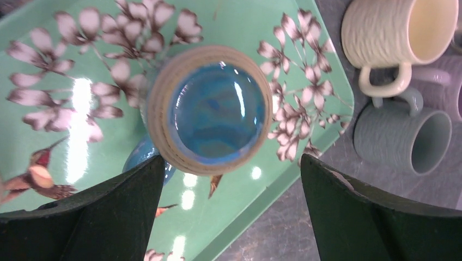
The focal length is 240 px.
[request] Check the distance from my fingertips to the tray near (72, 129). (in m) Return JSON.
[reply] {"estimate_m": 0.161}
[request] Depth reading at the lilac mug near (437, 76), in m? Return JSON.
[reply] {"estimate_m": 0.304}
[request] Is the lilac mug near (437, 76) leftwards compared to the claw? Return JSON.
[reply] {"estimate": false}
